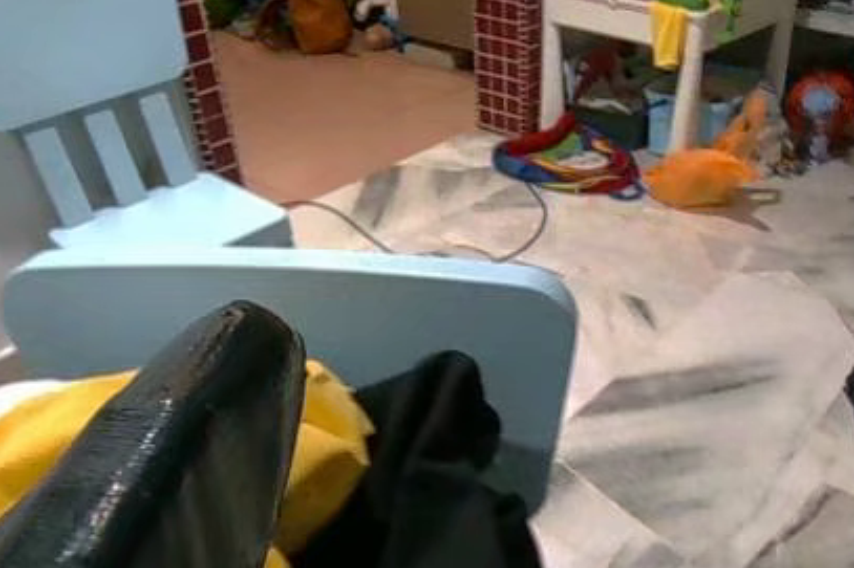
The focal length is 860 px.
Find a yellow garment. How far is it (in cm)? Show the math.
Location: (668, 19)
Opposite edges: (669, 5), (669, 68)
Apparent size = 68 - 5 = 63 px
Actual size: about 12.5 cm
Depth = focal length * actual size / apparent size = 860 * 12.5 / 63 = 170.6 cm
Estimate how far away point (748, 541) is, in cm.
110.8
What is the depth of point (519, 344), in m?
0.499
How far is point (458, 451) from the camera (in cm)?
41.2
